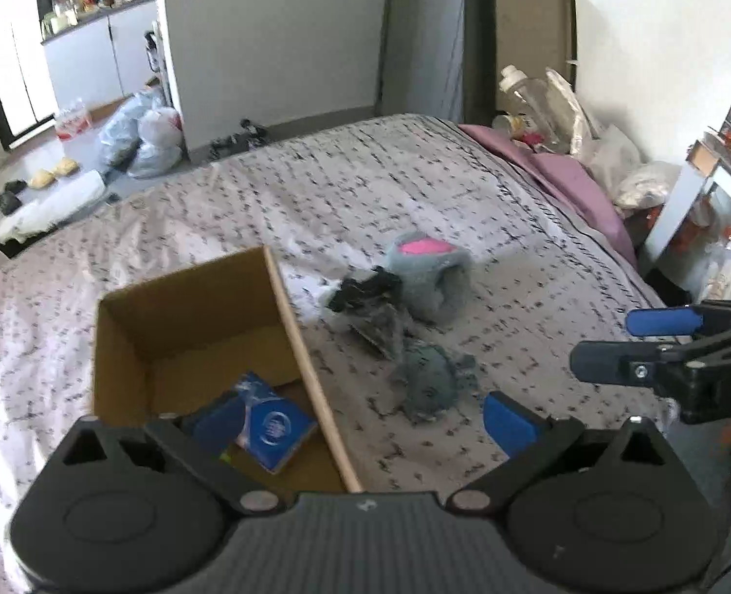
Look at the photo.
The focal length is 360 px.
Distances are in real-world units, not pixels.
How far is it from pixel (x=367, y=207) over to pixel (x=72, y=147)? No need to be exact.
Answer: approx. 223 centimeters
nearer the camera? pixel (x=308, y=158) or pixel (x=435, y=109)
Answer: pixel (x=308, y=158)
how far is pixel (x=308, y=158) from pixel (x=455, y=282) in real life
No need to be exact.
Answer: approx. 33 centimeters
How far apart, point to point, are pixel (x=435, y=109) and pixel (x=125, y=231)? No need to be exact.
Answer: approx. 130 centimeters
Tell me: pixel (x=367, y=207) or pixel (x=72, y=147), which is nearer the camera?
Answer: pixel (x=367, y=207)
